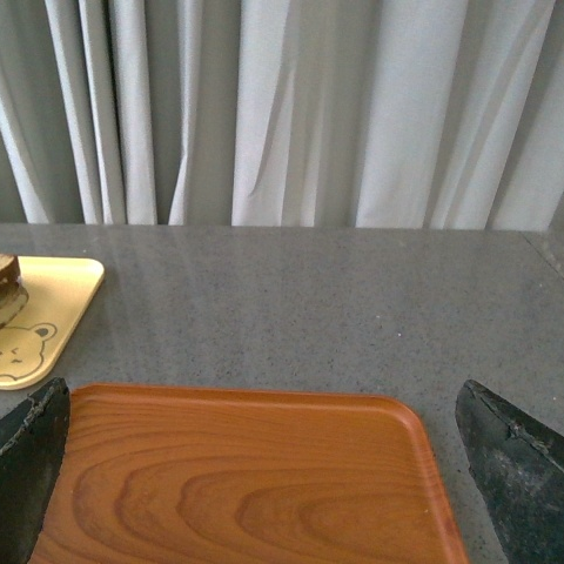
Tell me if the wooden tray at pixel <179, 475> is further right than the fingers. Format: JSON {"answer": false}
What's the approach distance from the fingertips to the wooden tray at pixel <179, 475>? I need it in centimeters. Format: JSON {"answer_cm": 15.7}
